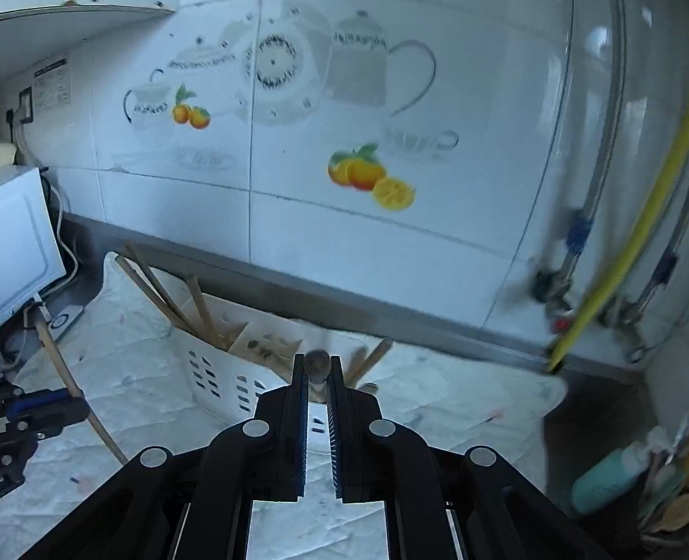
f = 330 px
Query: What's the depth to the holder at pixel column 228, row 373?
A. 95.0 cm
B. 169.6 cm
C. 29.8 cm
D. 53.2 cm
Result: C
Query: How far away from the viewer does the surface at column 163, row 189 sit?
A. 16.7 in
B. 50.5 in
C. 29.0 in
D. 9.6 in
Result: A
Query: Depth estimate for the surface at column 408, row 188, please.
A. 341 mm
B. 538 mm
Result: A
